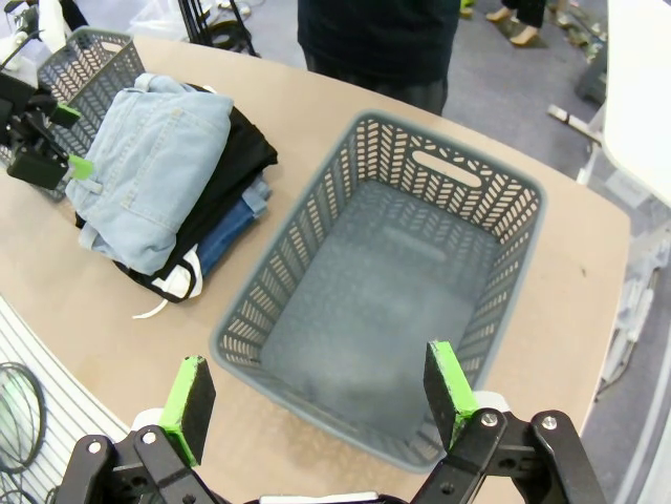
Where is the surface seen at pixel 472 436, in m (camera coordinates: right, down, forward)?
(0.035, 0.045, 0.087)

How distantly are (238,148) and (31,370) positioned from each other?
2.031 ft

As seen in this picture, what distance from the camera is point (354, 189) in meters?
0.491

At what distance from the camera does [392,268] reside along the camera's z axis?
45.6cm

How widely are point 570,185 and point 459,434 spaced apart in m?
0.531

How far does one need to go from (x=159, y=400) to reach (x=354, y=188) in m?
0.365

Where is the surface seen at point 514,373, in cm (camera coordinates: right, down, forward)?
(21.1, 13.4, 40.6)

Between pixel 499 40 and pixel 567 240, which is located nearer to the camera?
pixel 567 240

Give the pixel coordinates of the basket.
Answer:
[452,167]

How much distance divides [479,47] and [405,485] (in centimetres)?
220.6

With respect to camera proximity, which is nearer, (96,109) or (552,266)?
(552,266)

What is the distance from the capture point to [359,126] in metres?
0.398

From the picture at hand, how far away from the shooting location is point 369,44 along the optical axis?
61.7 cm

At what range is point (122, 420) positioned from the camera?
403 mm

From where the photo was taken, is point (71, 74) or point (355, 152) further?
point (71, 74)

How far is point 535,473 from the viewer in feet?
0.281

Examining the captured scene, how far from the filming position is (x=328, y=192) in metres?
0.410

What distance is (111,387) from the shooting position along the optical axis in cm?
41.9
